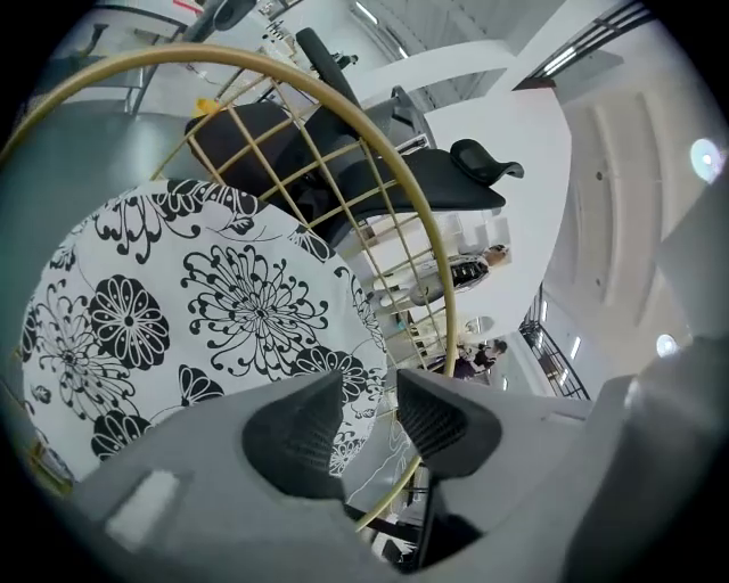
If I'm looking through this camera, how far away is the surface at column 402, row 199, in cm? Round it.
42 centimeters
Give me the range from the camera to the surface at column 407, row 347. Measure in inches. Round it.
91 inches
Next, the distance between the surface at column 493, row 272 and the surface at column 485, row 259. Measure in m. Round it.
0.98 meters
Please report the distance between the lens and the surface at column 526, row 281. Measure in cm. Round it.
219 centimeters
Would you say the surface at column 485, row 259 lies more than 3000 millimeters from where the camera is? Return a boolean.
False
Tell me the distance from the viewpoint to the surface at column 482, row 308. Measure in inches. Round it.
100 inches
